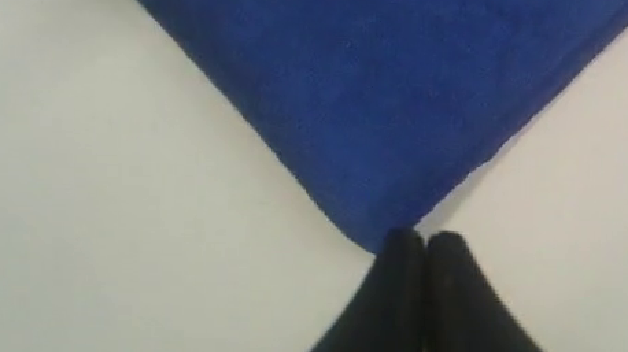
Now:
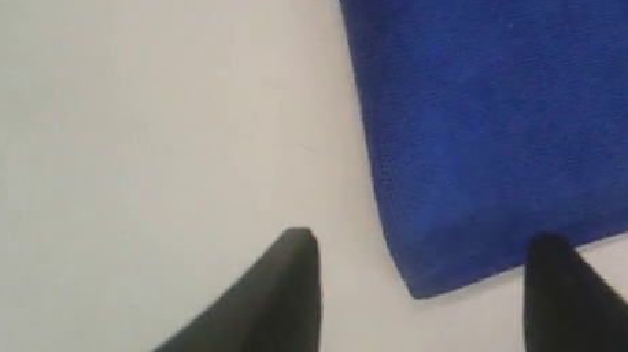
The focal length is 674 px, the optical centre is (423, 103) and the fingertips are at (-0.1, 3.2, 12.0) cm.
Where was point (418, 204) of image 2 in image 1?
[350, 194]
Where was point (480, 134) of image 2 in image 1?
[369, 126]
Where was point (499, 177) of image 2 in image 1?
[401, 147]
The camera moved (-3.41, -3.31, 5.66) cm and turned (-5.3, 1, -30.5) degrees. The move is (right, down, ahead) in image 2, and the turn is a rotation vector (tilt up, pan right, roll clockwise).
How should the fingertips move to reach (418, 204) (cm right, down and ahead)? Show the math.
Same point in image 1: (350, 194)
Lens distortion: small
Without the rotation = (350, 194) rotated by (5.3, -1, 30.5) degrees = (319, 82)
Disparity in y = 82 - 204 = -122 px
Pixels from centre = 82 - 103 = -21 px
Depth = (focal length * move down - pixels from centre * move ahead) / disparity = (674 * (-3.31) - (-21) * 5.66) / (-122) = (-2230.94 - (-118.86)) / (-122) = -2112.08 / (-122) = 17.3 cm
Right of the camera = (x - centre x) * depth / focal length = (418 - 423) * 17.3 / 674 = -0.1 cm
Down from the camera = (y - centre y) * depth / focal length = (204 - 103) * 17.3 / 674 = 2.6 cm
Offset = (right, down, depth) - fingertips = (-0.1, 2.6, 17.3) - (-0.1, 3.2, 12.0) = (0.0, -0.6, 5.3) cm
Between the fingers? no
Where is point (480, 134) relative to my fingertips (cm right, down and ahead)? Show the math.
Same point in image 1: (369, 126)
Lens distortion: small
Without the rotation = (369, 126) rotated by (5.3, -1, 30.5) degrees = (370, 33)
Disparity in x = 370 - 480 = -110 px
Pixels from centre = 370 - 423 = -53 px
Depth = (focal length * move right - pixels from centre * move ahead) / disparity = (674 * (-3.41) - (-53) * 5.66) / (-110) = (-2298.34 - (-299.98)) / (-110) = -1998.36 / (-110) = 18.2 cm
Right of the camera = (x - centre x) * depth / focal length = (480 - 423) * 18.2 / 674 = 1.5 cm
Down from the camera = (y - centre y) * depth / focal length = (134 - 103) * 18.2 / 674 = 0.8 cm
Offset = (right, down, depth) - fingertips = (1.5, 0.8, 18.2) - (-0.1, 3.2, 12.0) = (1.6, -2.4, 6.2) cm
Between the fingers? no
